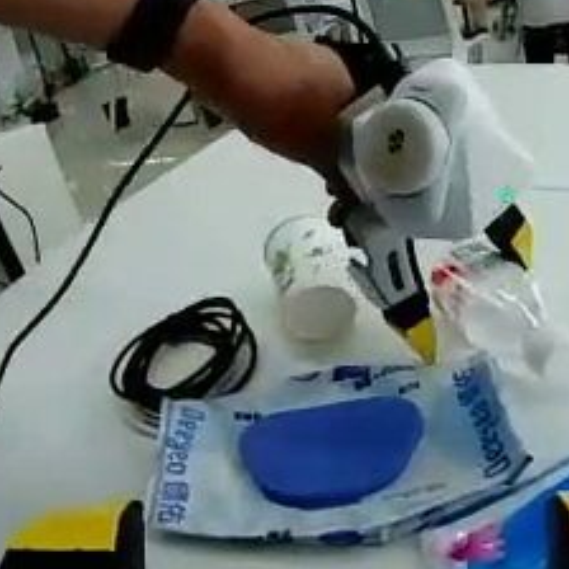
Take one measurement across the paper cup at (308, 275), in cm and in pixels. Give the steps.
Actual span ≈ 9.8 cm
Edge pixels: (299, 216), (320, 342)
Apparent span = sqrt((320 - 299)^2 + (342 - 216)^2) = 128 px
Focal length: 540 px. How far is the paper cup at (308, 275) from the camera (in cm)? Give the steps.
Depth = focal length * actual span / apparent span = 540 * 9.8 / 128 = 41.3 cm
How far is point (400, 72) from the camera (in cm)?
23.0
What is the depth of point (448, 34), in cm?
221.2
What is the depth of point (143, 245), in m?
0.614
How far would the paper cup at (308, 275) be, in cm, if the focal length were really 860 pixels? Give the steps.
Depth = focal length * actual span / apparent span = 860 * 9.8 / 128 = 65.8 cm
